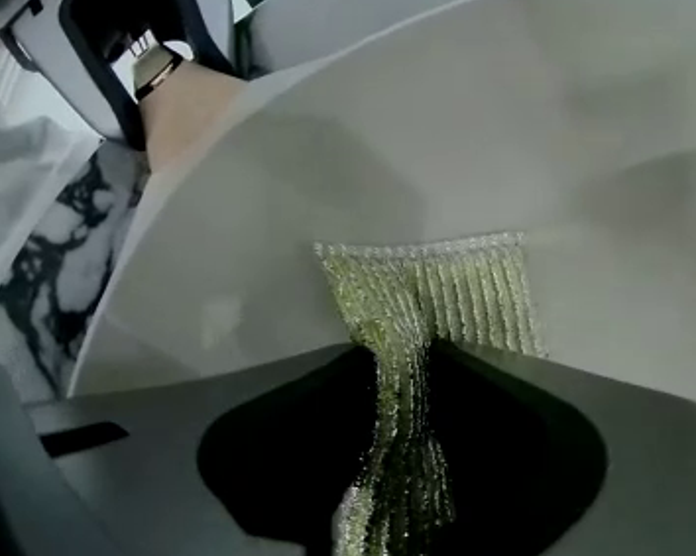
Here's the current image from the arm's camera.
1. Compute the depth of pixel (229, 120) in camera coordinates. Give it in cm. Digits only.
10
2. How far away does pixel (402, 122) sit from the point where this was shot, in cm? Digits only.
10
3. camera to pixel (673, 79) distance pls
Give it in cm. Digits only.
5
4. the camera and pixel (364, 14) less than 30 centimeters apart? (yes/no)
Yes
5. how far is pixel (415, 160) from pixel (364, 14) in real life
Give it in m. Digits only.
0.12
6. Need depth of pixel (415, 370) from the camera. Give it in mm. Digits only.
106
